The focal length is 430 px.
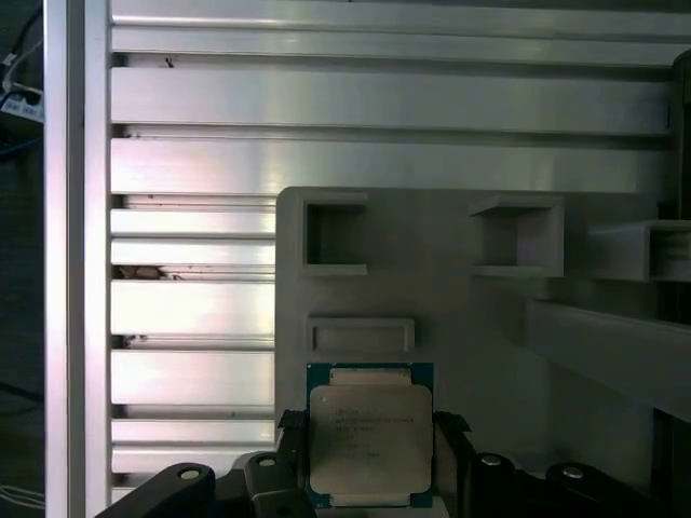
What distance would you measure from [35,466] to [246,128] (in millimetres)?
1220

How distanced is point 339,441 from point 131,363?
15.4 centimetres

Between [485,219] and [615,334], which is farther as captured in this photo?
[485,219]

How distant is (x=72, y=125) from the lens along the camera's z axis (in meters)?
0.234

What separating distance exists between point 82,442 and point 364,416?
0.623ft

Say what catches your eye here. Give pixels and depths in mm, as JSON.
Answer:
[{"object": "cpu", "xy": [369, 432], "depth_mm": 142}, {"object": "small raised rectangular rib", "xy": [361, 334], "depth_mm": 228}]

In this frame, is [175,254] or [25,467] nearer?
[175,254]

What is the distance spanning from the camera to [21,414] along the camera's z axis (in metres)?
1.033

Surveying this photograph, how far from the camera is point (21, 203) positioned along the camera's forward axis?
1005 mm

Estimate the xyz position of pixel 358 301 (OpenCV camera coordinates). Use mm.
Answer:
(7, 20, 235)

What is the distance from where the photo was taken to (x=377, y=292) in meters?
0.235

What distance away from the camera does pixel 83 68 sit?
0.236m

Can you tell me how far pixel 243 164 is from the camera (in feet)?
0.781

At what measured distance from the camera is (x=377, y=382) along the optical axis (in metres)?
0.151

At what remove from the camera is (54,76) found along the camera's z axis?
0.758ft

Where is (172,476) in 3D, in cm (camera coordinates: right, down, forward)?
(-4.0, 4.9, 9.8)

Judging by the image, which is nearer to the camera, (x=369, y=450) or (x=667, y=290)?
(x=369, y=450)

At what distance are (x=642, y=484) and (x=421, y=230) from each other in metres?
0.195
